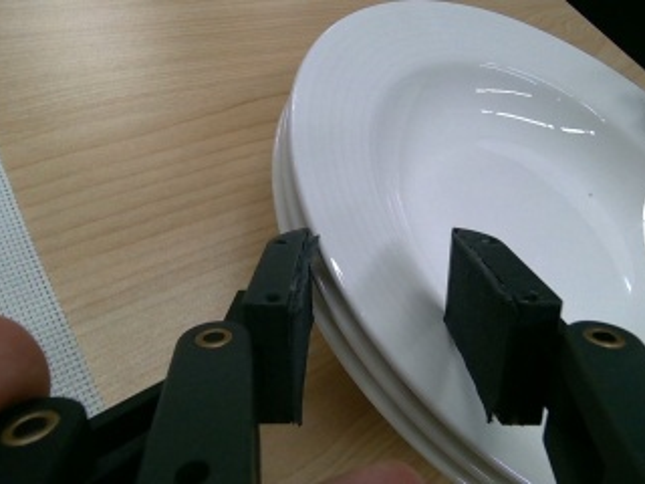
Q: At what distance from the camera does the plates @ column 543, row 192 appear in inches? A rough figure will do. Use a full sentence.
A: Measured from the camera, the plates @ column 543, row 192 are 7 inches away.
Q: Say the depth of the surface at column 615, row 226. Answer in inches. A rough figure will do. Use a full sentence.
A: The z-distance from the camera to the surface at column 615, row 226 is 7 inches.
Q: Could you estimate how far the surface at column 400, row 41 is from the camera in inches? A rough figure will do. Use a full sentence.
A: From where the picture was taken, the surface at column 400, row 41 is about 7 inches away.
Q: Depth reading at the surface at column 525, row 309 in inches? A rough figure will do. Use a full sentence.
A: The surface at column 525, row 309 lies at roughly 3 inches from the camera.
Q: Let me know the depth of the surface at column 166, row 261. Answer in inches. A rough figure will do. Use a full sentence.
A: The picture puts the surface at column 166, row 261 at a depth of 6 inches.
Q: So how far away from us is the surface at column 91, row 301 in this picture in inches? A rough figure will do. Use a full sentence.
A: Looking through the camera, the surface at column 91, row 301 is about 5 inches away.
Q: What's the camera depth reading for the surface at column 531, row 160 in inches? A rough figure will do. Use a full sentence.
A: The estimated depth of the surface at column 531, row 160 from the camera is 8 inches.
